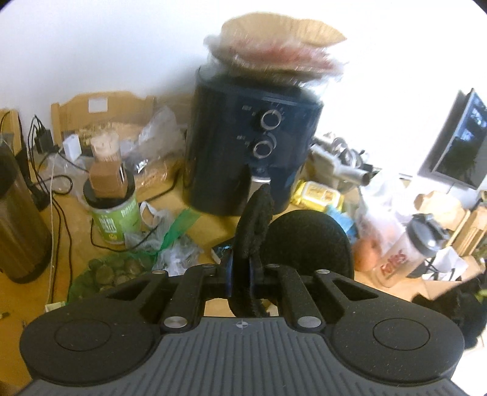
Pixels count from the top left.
- Sweeping the gripper from the image's left edge toward its right edge, which object does it meet first, the dark air fryer at x=251, y=131 or the green can at x=115, y=216?
- The green can.
- If the dark air fryer at x=251, y=131 were pushed sideways until it fit snugly against the green can at x=115, y=216, which way would it travel in the photo, right or left?
- Left.
